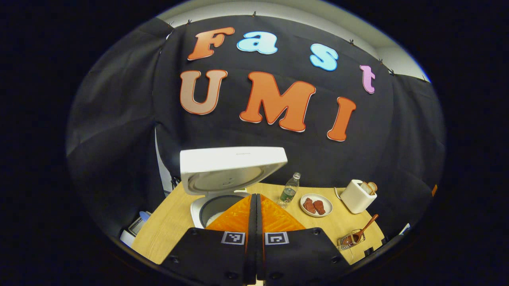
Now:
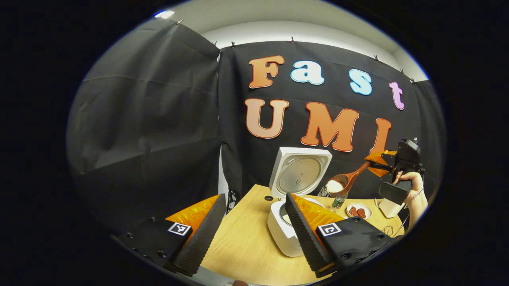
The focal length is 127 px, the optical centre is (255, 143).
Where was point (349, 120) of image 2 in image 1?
[303, 95]
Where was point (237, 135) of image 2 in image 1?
[174, 113]
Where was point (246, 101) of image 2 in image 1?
[182, 75]
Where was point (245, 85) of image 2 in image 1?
[184, 58]
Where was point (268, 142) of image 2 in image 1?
[204, 119]
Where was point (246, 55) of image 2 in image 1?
[196, 30]
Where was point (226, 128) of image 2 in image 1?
[161, 107]
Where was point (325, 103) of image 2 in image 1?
[273, 74]
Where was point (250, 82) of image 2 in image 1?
[189, 54]
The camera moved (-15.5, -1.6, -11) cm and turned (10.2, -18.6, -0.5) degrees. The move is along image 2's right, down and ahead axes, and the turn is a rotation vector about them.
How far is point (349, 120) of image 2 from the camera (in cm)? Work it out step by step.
In image 1: (303, 95)
Lens distortion: too large to triangulate
Estimated depth ≈ 62.2 cm
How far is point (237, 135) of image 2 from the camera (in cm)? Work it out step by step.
In image 1: (174, 113)
Lens distortion: too large to triangulate
Estimated depth ≈ 95.4 cm
